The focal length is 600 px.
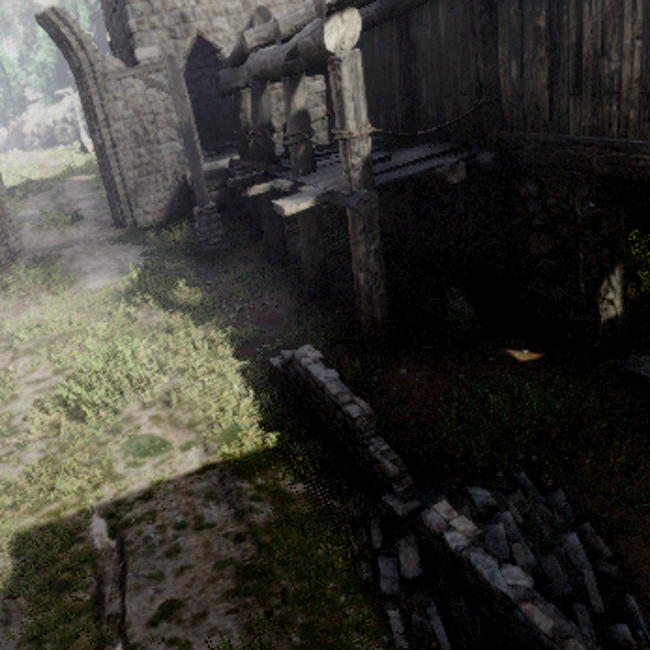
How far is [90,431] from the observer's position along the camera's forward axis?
306 inches

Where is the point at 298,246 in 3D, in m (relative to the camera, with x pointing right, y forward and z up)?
(-0.69, 14.05, 1.89)

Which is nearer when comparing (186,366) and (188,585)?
(188,585)

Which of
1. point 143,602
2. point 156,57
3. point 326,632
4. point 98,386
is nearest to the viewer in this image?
point 326,632

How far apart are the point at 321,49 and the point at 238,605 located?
6.47m

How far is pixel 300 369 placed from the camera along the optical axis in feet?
24.9

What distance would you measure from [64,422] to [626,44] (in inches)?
318

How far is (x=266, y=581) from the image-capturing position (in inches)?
212

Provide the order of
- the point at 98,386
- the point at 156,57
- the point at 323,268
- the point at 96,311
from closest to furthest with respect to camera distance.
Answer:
the point at 98,386 → the point at 323,268 → the point at 96,311 → the point at 156,57

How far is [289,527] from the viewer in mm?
6007

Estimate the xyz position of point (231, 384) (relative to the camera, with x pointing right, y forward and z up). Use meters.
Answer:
(-1.39, 8.62, -0.83)

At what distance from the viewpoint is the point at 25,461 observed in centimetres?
743

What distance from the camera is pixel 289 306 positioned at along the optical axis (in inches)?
433

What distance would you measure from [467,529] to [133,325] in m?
7.68

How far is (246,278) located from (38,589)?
7.99 metres

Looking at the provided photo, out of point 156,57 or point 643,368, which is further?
point 156,57

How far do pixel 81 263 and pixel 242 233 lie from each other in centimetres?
441

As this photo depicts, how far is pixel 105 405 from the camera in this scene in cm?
820

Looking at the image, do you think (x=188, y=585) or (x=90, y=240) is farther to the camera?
(x=90, y=240)

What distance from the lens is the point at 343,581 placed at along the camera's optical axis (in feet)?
17.8

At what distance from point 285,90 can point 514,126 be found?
142 inches

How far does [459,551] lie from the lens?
480 centimetres

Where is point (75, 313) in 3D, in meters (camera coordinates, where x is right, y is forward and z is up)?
(-5.10, 11.61, 0.23)
